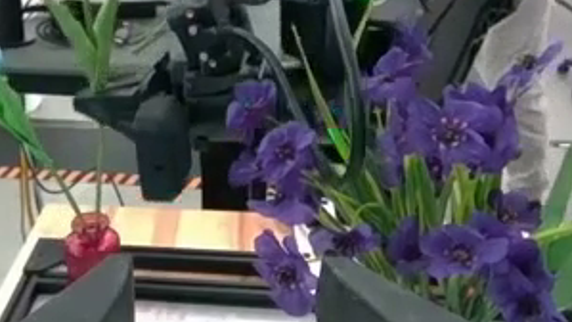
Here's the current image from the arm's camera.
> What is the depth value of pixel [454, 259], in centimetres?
28.9 cm
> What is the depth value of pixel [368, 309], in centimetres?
8.6 cm
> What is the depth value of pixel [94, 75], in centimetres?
44.7 cm
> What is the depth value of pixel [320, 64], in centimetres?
41.4 cm
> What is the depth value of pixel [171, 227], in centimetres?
74.0 cm
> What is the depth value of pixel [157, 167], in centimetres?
38.4 cm
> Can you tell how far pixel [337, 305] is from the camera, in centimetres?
9.7 cm
